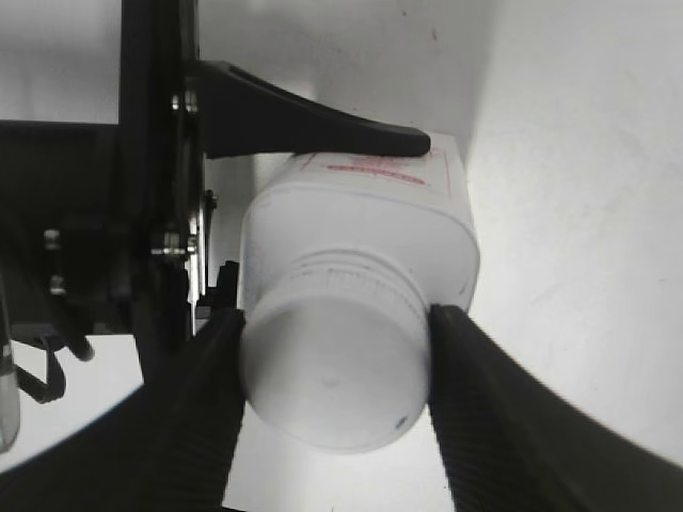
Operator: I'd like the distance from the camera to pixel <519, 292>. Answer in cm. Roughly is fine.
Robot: 22 centimeters
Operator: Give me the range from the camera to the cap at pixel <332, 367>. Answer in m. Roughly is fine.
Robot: 0.10 meters
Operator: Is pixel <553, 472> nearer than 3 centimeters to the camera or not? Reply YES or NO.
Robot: NO
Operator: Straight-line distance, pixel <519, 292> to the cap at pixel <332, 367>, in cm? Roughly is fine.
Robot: 15 centimeters
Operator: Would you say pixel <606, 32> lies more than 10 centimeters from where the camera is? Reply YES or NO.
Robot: YES
